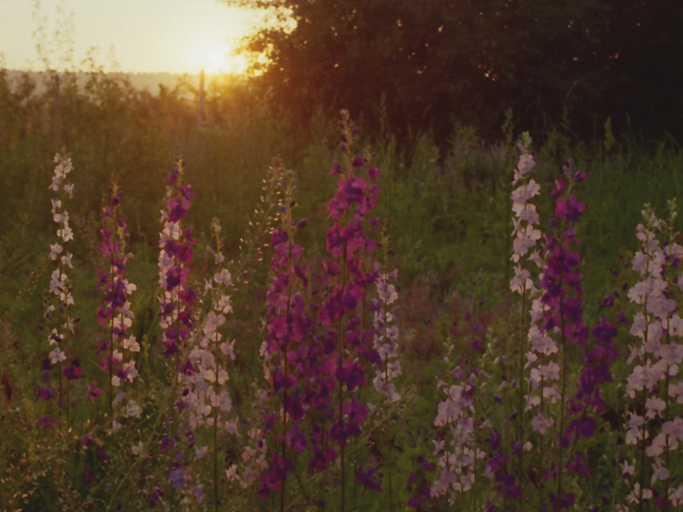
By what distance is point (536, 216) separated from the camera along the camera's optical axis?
2.87m

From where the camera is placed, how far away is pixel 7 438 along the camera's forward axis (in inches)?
151

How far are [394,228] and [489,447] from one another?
5.94m

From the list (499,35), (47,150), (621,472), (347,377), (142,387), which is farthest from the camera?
(499,35)

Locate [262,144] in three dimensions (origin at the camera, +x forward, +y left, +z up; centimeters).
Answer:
(1205, 107, 150)

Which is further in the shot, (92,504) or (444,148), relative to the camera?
(444,148)

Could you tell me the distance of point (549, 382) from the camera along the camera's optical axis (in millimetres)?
3120

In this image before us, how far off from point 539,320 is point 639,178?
7.65 m

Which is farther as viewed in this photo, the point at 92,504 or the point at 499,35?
the point at 499,35

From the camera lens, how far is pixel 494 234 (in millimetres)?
9336

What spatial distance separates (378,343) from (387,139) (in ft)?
41.4

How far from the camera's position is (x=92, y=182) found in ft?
33.5

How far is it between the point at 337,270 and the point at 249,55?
16.7 m

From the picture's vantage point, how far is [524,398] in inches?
134

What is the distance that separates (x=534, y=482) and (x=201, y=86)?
63.8 feet

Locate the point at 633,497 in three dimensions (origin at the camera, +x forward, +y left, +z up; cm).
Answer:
(323, -105, -86)

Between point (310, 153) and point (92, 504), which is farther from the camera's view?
point (310, 153)

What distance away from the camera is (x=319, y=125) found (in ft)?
48.0

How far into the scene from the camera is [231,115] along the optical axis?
1898cm

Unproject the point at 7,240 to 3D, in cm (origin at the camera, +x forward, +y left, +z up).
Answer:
(853, 318, 15)

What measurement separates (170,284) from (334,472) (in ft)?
2.86

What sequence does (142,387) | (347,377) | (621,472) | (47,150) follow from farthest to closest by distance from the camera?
(47,150) > (621,472) > (142,387) > (347,377)

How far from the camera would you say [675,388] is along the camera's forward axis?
121 inches
